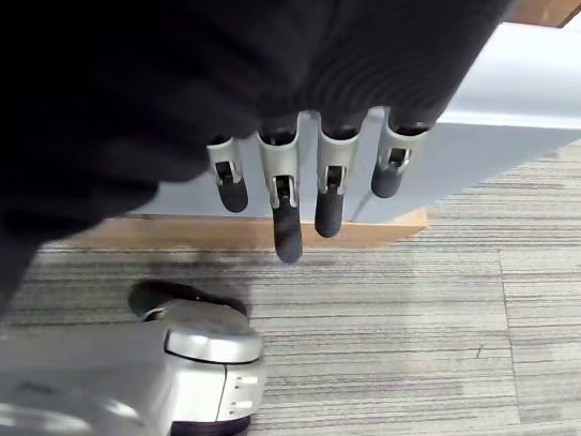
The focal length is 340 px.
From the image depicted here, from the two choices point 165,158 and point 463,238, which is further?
point 463,238

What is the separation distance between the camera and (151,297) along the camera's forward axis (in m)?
0.541

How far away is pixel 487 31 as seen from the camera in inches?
2.99

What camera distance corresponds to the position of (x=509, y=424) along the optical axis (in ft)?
1.959

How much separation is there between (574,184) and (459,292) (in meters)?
0.376

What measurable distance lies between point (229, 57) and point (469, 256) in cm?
71.2

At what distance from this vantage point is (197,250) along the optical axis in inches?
22.85

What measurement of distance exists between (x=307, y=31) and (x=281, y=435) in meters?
0.609

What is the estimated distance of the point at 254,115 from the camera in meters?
0.087

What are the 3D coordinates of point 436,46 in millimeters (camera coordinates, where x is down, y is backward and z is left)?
(-38, -78, -32)

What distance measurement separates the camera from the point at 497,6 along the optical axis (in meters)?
0.069

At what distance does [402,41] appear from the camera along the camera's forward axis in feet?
0.247

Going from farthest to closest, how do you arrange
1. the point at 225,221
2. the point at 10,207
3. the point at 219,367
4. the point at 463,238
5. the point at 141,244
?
the point at 463,238, the point at 141,244, the point at 225,221, the point at 219,367, the point at 10,207

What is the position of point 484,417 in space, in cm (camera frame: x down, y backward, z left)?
(35.6, -59.4, -34.6)

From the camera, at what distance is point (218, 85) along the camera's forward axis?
0.069 meters

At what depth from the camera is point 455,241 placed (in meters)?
0.672

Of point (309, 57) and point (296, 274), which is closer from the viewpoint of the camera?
point (309, 57)

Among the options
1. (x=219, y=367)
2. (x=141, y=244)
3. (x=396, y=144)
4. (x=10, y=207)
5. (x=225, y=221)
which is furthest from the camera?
(x=141, y=244)

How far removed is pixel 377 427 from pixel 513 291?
0.372 m

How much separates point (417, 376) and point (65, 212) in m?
0.654

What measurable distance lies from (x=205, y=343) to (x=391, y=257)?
445 mm

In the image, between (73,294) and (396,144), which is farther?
(73,294)

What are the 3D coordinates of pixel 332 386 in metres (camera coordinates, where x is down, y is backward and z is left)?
(0.293, -0.575, -0.072)
